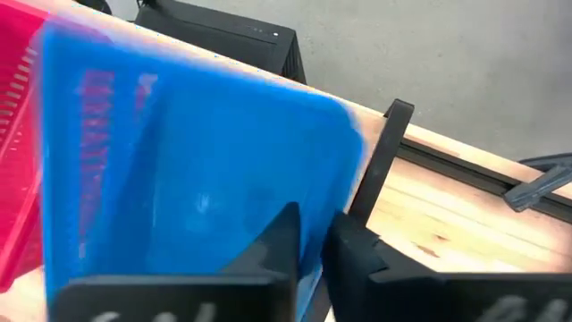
How far is the point at <511, 103> from me, looking through this camera? [cm] Round it. Digits only. Answer: 106
the point at <535, 208> further than 58 centimetres from cam Answer: No.
How far is the point at <525, 224> located from the point at <563, 224>? [cm] Round it. Digits only. Answer: 4
What is the depth value of the point at <525, 224>? [cm] Round it. Digits only. Answer: 31
Distance, the point at <511, 103> to the point at <447, 156>? [cm] Round it. Digits only. Answer: 102
Who's farther from the camera here, the point at <489, 207> or the point at <306, 70>? Answer: point at <306, 70>
What distance separates the point at <447, 156> from the camera? [cm] Round it. Digits only. Answer: 31
